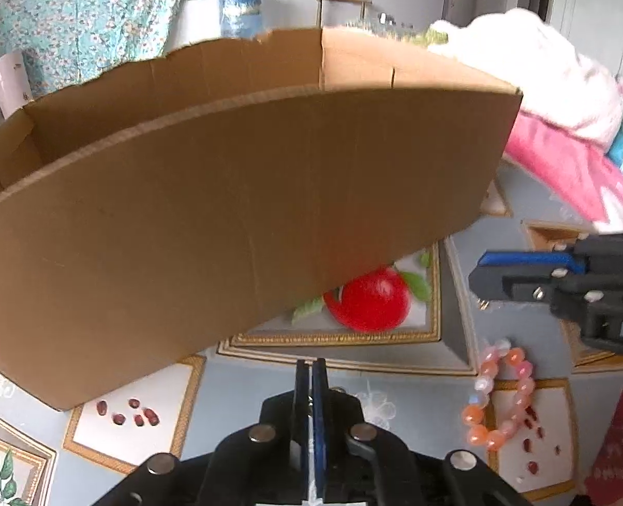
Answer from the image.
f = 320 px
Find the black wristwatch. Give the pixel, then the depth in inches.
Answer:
no black wristwatch visible
Do you think the point at [354, 318] or the open cardboard box at [201, 205] is closer to the camera?
Answer:
the open cardboard box at [201, 205]
How far apart are the point at [279, 312] and the point at [276, 281] in real space, point to point?
Answer:
1.1 inches
Is the point at [249, 206] more remote from the camera than the point at [261, 383]? (Y/N)
Answer:
N
